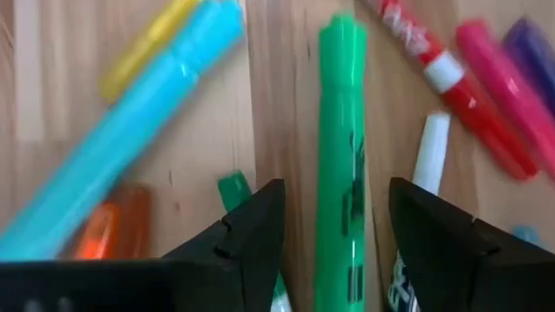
The in-plane displacement between the gripper axis and the green marker located at (340, 230) amounts to 0.1 cm to the left and 1.1 cm down.
